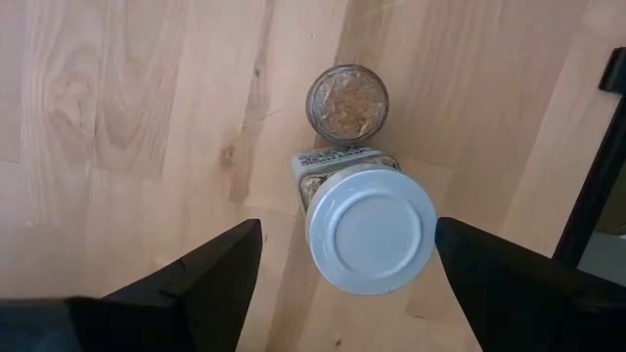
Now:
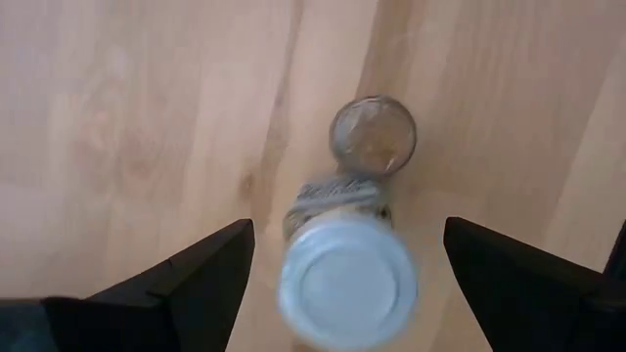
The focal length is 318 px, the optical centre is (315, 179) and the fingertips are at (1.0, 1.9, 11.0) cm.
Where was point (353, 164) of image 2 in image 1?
[330, 132]
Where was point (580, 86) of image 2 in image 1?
[546, 60]
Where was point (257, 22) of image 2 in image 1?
out of view
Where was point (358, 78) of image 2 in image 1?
[335, 48]
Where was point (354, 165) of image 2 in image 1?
[331, 133]
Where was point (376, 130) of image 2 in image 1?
[349, 98]
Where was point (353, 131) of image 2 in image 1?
[328, 99]
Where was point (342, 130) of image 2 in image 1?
[318, 99]
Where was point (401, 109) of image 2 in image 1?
[374, 77]
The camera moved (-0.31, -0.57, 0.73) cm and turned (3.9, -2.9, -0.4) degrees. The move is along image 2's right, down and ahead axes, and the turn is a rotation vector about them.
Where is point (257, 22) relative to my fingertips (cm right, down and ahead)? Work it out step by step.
Same point in image 1: out of view, so can't triangulate
Estimated depth ≈ 18.7 cm
Right of the camera = (x − centre x) × depth / focal length = (257 − 315) × 18.7 / 318 = -3.4 cm
Down from the camera = (y − centre y) × depth / focal length = (22 − 179) × 18.7 / 318 = -9.2 cm
From the fingertips = (right, down, depth) − fingertips = (-3.4, -9.2, 18.7) − (1.0, 1.9, 11.0) = (-4.4, -11.1, 7.7) cm
Between the fingers? no
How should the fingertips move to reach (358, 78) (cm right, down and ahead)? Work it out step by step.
Same point in image 1: (335, 48)
Lens distortion: small
With the camera's turn undone = (335, 48) rotated by (-3.9, 2.9, 0.4) degrees = (351, 72)
Parallax in x = 351 − 358 = -7 px, too small to triangulate
Estimated depth ≈ 19.0 cm
Right of the camera = (x − centre x) × depth / focal length = (358 − 315) × 19.0 / 318 = 2.6 cm
Down from the camera = (y − centre y) × depth / focal length = (78 − 179) × 19.0 / 318 = -6.0 cm
From the fingertips = (right, down, depth) − fingertips = (2.6, -6.0, 19.0) − (1.0, 1.9, 11.0) = (1.6, -7.9, 8.0) cm
Between the fingers? no
